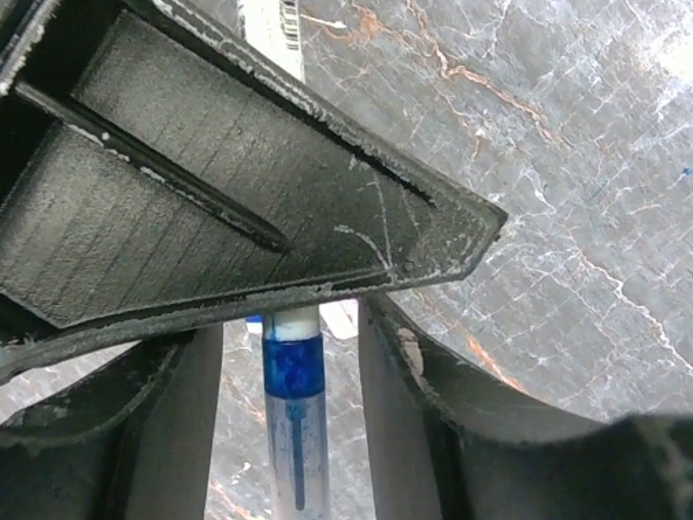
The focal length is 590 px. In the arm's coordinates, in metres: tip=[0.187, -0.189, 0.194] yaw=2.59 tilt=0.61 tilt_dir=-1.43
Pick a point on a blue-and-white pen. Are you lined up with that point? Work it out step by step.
Blue-and-white pen: at (293, 342)
Going straight down, the gripper lands at: (439, 122)
Offset right in the image ~ 0.011 m (measured parallel to the ground, though from here the point appears left of the landing spot)
Offset up in the image ~ 0.005 m (measured parallel to the ground, though from here the point appears below the landing spot)
Image right, in the arm's axes = (cos(yaw), sin(yaw)) = (cos(2.59), sin(2.59)) = (-0.852, 0.524)
Image up, in the arm's axes = (-sin(yaw), cos(yaw)) = (-0.524, -0.852)
Move = offset right * image right + offset up * image up = 0.011 * (-0.852, 0.524) + 0.005 * (-0.524, -0.852) = (-0.012, 0.002) m
Goal = tip + move = (0.187, -0.189) + (-0.012, 0.002) = (0.175, -0.187) m
Distance to move = sqrt((-0.012)**2 + 0.002**2) = 0.012 m
Lined up (within 0.02 m)? 0.012 < 0.02, so yes
